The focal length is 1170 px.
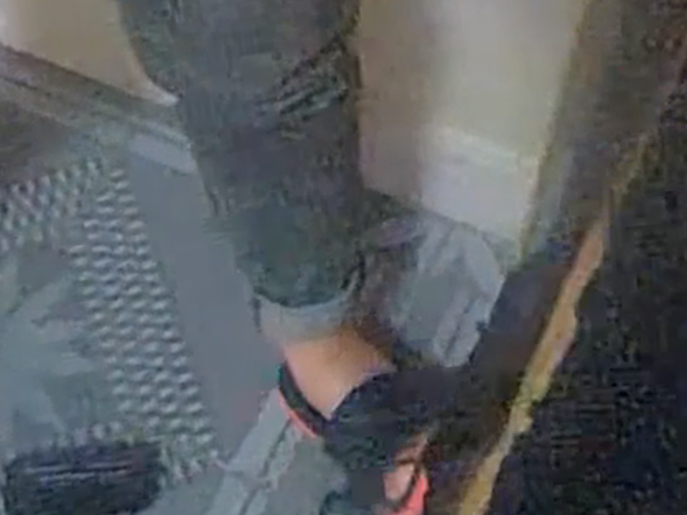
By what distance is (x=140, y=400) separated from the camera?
3.032ft

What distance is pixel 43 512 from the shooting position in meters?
0.87

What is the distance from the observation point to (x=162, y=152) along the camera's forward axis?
102.3 centimetres

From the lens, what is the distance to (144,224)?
39.16 inches

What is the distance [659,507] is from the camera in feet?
1.50

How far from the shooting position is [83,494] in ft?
2.90

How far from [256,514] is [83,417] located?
0.16 metres

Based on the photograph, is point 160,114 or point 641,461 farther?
point 160,114

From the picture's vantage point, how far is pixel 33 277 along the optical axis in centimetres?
96.9

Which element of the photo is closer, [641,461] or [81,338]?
[641,461]

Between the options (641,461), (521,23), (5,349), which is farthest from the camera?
(5,349)

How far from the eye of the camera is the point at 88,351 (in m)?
0.94

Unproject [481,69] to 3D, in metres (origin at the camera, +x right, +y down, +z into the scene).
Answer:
(0.092, -0.125, 0.794)

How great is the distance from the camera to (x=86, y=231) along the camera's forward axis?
98.7cm

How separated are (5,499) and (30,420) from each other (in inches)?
2.62

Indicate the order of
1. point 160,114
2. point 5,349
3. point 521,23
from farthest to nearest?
point 160,114 > point 5,349 > point 521,23

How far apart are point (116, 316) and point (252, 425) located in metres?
0.15

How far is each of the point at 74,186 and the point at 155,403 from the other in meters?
0.21

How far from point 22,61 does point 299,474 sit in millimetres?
464

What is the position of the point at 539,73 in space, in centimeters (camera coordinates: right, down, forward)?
(12.7, -12.0, 77.5)

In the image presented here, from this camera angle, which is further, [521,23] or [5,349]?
[5,349]

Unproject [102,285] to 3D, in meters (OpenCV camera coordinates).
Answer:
(-0.202, 0.023, 0.968)

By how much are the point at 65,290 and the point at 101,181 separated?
0.10 metres
